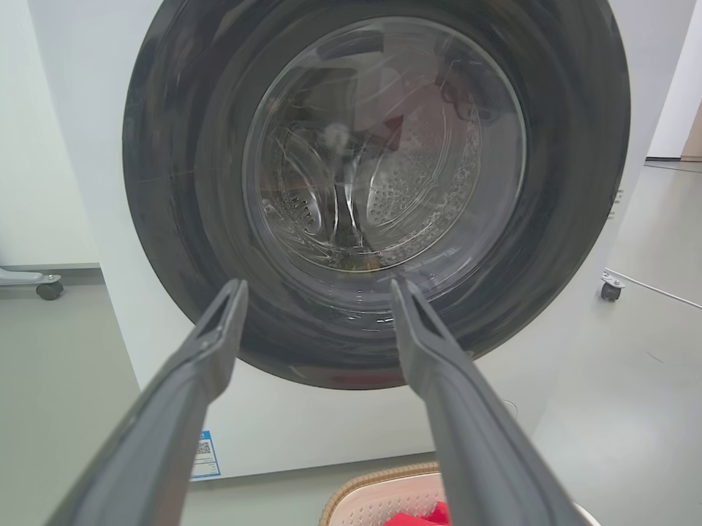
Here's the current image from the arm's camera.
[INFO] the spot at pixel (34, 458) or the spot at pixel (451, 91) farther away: spot at pixel (34, 458)
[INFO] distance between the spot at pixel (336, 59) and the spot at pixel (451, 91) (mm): 124
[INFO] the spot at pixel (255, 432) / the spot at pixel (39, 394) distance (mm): 542
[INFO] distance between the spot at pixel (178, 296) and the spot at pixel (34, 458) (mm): 524
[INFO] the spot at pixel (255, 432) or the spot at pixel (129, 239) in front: spot at pixel (129, 239)
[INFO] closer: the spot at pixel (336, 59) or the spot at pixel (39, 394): spot at pixel (336, 59)
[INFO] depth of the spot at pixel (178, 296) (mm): 364
